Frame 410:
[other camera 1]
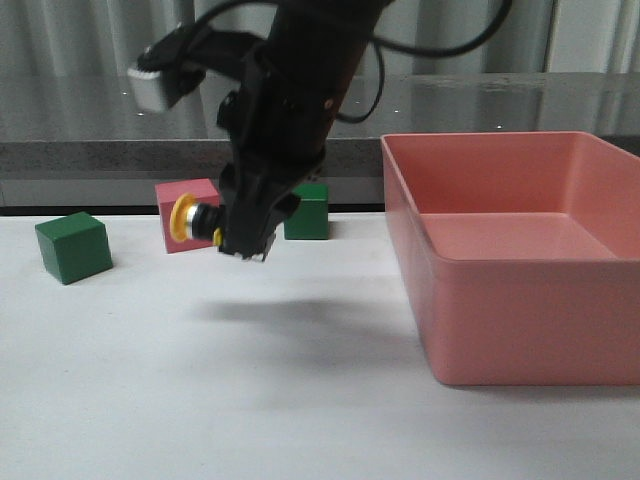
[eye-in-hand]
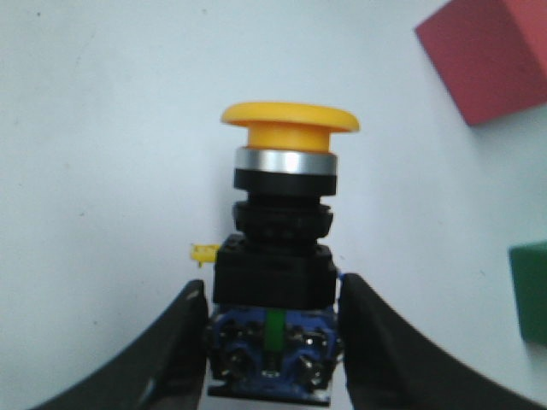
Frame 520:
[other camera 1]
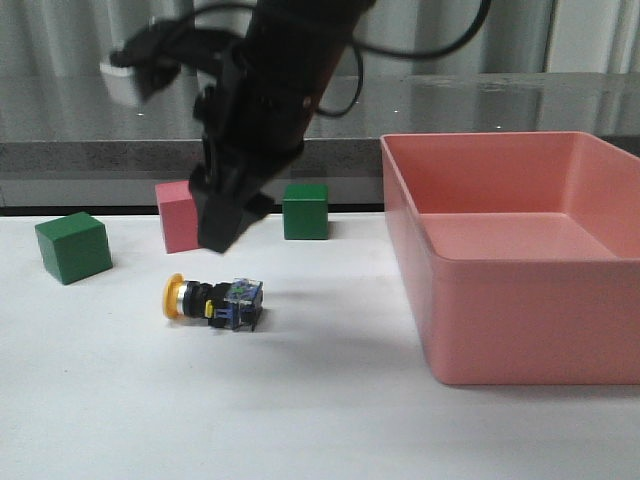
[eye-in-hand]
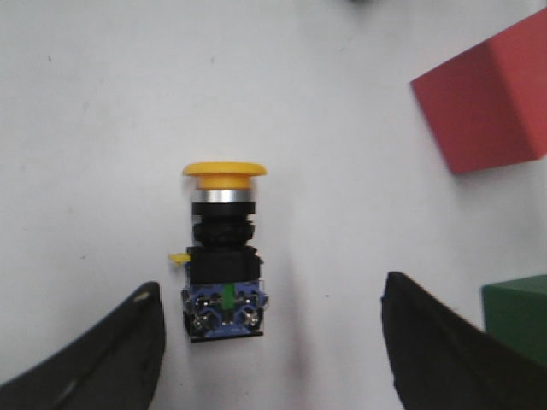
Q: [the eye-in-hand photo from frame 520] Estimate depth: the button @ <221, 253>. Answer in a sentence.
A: The button @ <221, 253> is at a depth of 7.0 inches.
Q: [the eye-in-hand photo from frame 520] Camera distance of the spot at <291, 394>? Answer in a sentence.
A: From the lens, the spot at <291, 394> is about 8.5 inches away.
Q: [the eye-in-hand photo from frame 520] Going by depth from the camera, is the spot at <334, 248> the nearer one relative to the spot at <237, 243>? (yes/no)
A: No
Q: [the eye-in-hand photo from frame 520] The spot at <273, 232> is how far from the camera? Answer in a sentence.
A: The distance from the camera to the spot at <273, 232> is 8.5 inches.
